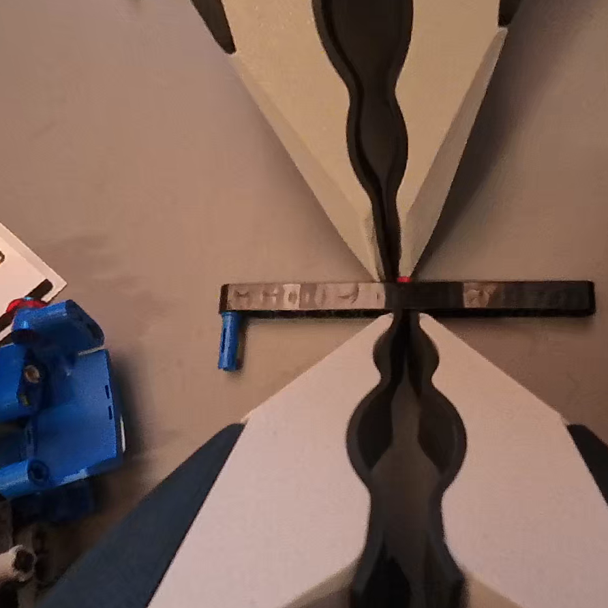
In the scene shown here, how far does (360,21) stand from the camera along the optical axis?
19.1cm

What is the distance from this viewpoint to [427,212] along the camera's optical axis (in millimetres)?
140

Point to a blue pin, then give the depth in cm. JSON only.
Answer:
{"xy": [228, 346], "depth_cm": 15.7}

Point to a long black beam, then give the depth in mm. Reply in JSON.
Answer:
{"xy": [506, 296], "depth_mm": 142}

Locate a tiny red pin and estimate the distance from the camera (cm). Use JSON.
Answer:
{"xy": [403, 280], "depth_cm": 15.2}

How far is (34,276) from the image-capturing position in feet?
0.61

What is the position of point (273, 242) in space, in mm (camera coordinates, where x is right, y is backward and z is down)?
(-7, -171, -17)

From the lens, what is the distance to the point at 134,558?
0.241 feet

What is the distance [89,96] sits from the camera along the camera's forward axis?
0.676 ft

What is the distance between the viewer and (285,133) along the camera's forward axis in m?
0.14

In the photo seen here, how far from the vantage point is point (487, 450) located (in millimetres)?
83

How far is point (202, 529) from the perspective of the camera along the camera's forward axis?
7.7cm

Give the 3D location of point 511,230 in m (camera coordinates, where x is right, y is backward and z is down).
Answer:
(0.060, -0.153, -0.021)

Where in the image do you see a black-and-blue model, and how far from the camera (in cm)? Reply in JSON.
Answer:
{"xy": [52, 403], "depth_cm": 15.9}
